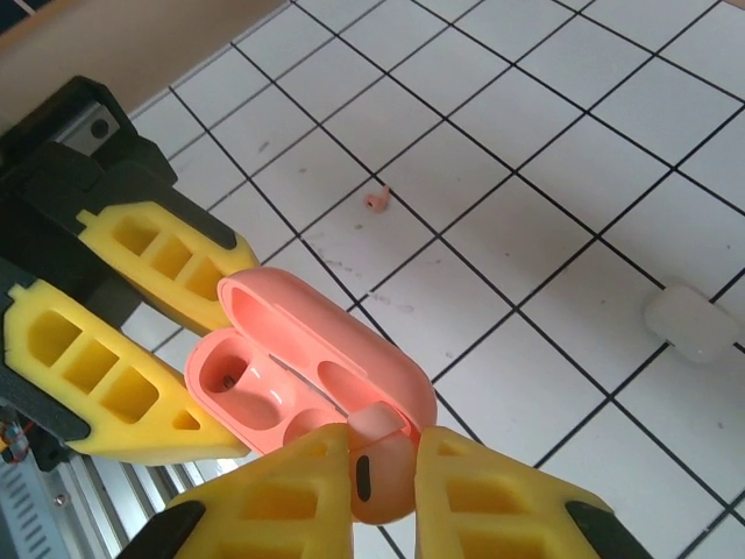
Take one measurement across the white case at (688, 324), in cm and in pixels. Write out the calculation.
Real span: about 4.5 cm
Edges: (673, 346), (706, 300)
Span in the image = sqrt((706 - 673)^2 + (346 - 300)^2) = 57 px
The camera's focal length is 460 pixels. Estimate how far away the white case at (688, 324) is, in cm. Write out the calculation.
Depth = focal length * real span / span in the image = 460 * 4.5 / 57 = 36.3 cm
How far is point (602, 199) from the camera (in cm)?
42.0
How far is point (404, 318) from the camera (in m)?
0.412
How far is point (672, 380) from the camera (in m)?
0.352
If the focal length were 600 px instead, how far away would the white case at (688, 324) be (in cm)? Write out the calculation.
Depth = focal length * real span / span in the image = 600 * 4.5 / 57 = 47.4 cm
